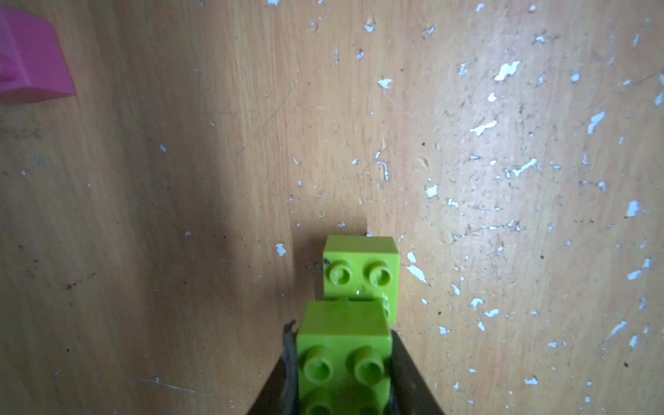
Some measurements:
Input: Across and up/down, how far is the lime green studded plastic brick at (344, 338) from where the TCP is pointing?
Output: Right: 0.1 cm and up: 2.4 cm.
